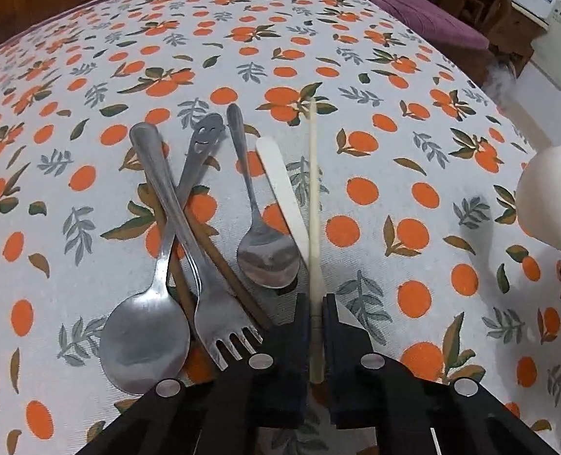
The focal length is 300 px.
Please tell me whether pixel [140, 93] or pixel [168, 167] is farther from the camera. pixel [140, 93]
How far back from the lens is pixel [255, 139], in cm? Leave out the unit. 18.9
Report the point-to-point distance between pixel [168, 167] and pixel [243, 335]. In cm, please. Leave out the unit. 10.9
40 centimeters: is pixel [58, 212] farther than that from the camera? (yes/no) no
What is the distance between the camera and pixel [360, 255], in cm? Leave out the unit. 15.3
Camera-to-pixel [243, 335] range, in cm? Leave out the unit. 12.6
